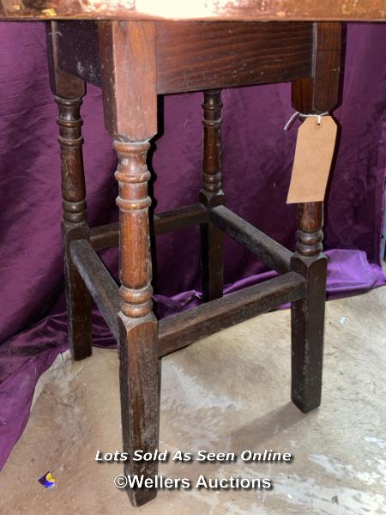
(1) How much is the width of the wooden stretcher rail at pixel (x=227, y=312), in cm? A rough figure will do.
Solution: Just about 4 centimetres.
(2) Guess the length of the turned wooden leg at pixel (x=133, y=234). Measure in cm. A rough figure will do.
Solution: Roughly 55 centimetres.
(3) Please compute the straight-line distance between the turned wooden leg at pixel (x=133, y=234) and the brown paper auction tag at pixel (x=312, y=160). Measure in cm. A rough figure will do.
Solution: The distance is about 26 centimetres.
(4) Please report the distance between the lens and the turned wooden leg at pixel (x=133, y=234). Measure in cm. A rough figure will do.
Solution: About 102 centimetres from the camera.
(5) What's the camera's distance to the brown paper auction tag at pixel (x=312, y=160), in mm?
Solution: The depth is 1115 millimetres.
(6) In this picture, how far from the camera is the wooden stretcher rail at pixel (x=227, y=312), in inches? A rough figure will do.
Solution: Depth: 44 inches.
